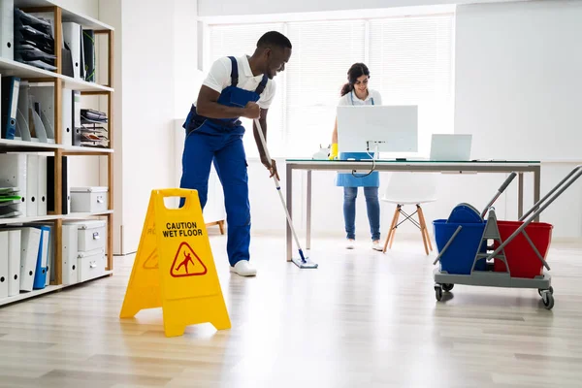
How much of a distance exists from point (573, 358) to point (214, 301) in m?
1.17

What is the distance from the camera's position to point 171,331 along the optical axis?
197 centimetres

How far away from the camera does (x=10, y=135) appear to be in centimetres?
243

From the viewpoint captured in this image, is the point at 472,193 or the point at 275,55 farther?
the point at 472,193

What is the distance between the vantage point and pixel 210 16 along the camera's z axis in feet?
18.8

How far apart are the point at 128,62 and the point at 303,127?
7.53ft

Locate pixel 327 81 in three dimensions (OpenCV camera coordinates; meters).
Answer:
(0.36, -1.12, 5.83)

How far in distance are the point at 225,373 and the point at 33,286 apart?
1.43 m

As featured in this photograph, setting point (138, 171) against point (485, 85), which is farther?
point (485, 85)

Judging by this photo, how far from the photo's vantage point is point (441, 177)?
5.38 m

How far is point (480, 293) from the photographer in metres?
2.80

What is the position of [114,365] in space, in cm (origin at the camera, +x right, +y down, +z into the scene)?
(-50, 49, 167)

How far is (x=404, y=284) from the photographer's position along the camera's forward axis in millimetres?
2998

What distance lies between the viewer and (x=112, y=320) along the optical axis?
7.22 ft

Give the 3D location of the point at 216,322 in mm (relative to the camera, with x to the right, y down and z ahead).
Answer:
(-261, 452, 2053)

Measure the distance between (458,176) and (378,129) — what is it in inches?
86.9

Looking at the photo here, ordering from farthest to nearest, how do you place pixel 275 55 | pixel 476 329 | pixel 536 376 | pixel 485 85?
pixel 485 85
pixel 275 55
pixel 476 329
pixel 536 376

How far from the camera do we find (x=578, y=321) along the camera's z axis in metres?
2.25

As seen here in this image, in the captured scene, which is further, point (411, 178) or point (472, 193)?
point (472, 193)

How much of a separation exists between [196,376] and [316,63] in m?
4.68

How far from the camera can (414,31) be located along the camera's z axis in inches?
222

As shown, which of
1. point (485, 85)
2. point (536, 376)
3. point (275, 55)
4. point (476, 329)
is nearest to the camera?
point (536, 376)

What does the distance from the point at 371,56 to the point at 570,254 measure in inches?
103
